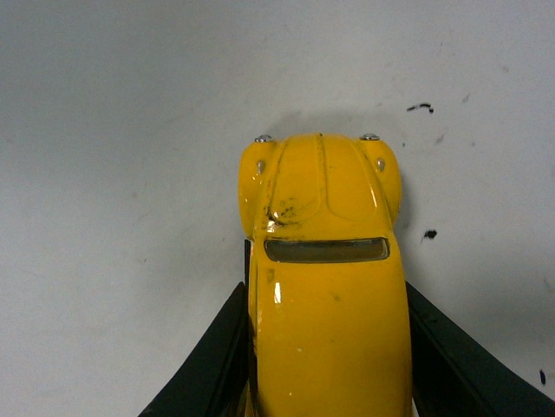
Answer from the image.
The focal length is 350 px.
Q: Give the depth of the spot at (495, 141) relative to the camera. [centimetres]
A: 12.3 cm
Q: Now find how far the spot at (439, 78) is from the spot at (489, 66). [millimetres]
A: 21 mm
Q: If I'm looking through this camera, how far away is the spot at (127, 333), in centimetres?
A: 10.8 cm
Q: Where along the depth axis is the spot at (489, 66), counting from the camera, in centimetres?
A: 12.8 cm
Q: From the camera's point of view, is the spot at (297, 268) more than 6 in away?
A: nope
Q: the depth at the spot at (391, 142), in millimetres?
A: 121 mm
